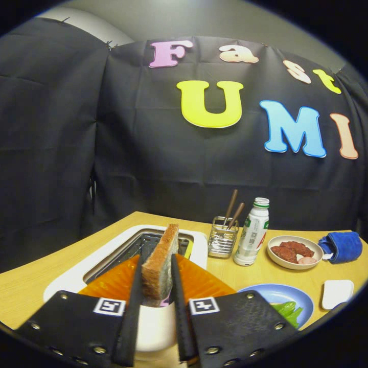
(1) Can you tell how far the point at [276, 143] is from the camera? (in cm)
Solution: 66.0
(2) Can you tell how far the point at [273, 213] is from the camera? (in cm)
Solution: 69.4
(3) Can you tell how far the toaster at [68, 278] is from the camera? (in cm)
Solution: 9.3
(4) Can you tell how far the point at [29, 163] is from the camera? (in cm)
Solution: 42.5
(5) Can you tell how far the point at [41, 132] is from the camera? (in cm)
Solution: 44.9
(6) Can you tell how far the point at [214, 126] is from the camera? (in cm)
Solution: 70.0
